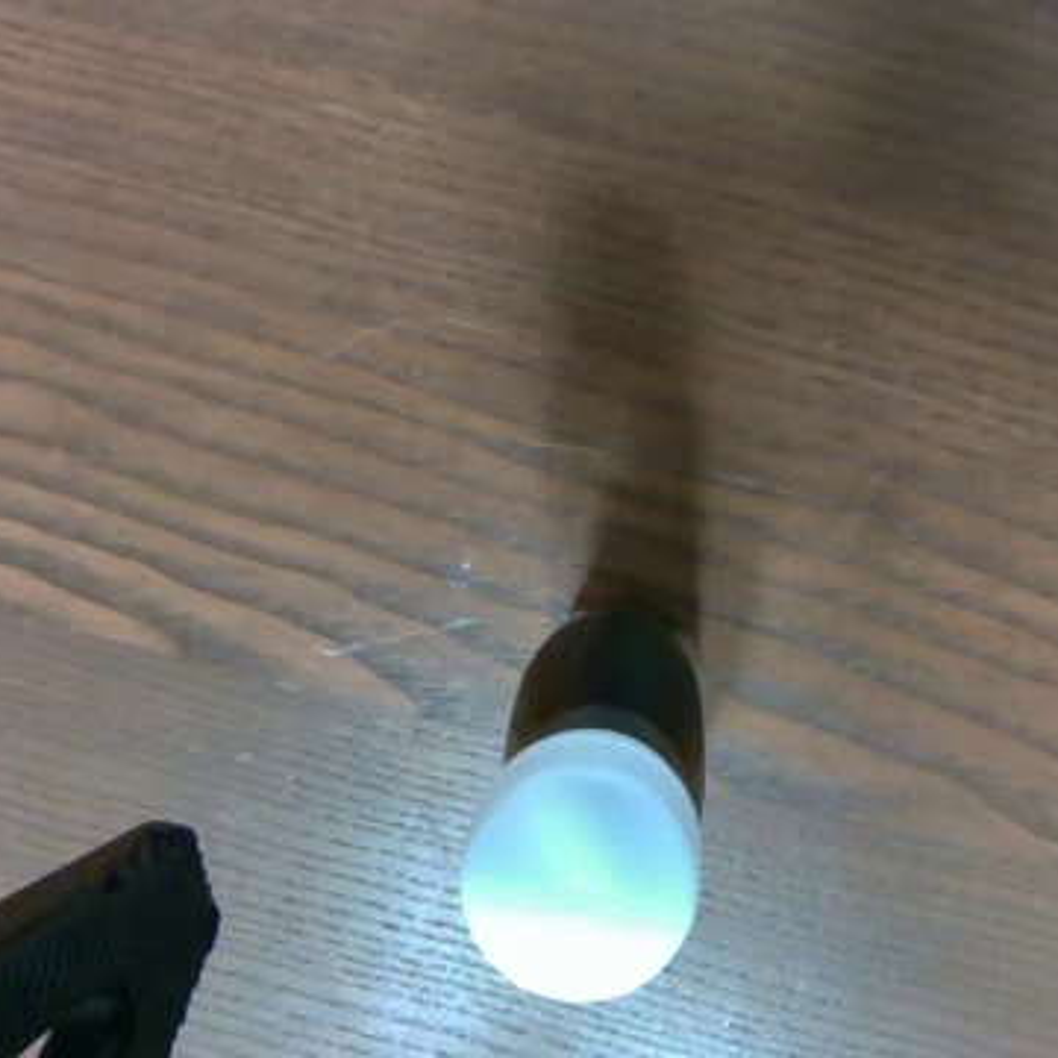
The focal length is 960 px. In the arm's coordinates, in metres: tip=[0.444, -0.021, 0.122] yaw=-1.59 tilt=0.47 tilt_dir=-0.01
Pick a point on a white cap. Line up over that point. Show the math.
White cap: at (580, 891)
Going straight down, the gripper lands at: (634, 816)
Gap right in the picture ~ -0.007 m
Gap up in the picture ~ -0.009 m
Picture right, in the arm's axes = (cos(yaw), sin(yaw)) = (cos(-1.59), sin(-1.59)) = (-0.019, -1.000)
Picture up, in the arm's axes = (-sin(yaw), cos(yaw)) = (1.000, -0.019)
Move = gap right * picture right + gap up * picture up = -0.007 * (-0.019, -1.000) + (-0.009) * (1.000, -0.019) = (-0.009, 0.007) m
New position = tip + move = (0.444, -0.021) + (-0.009, 0.007) = (0.435, -0.014) m
Length of the move = sqrt((-0.009)**2 + 0.007**2) = 0.011 m
Lined up before moving (within 0.02 m)? 0.011 < 0.02, so yes
